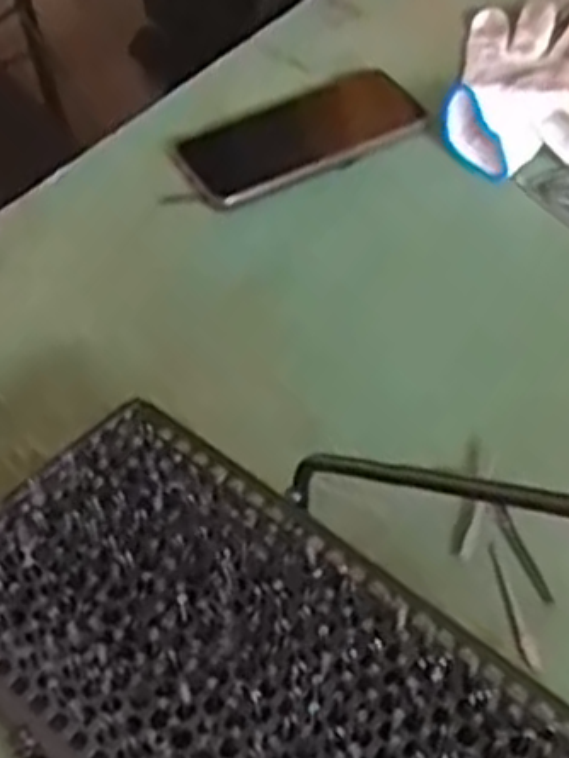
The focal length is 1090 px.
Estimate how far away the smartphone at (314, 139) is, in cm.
72.2
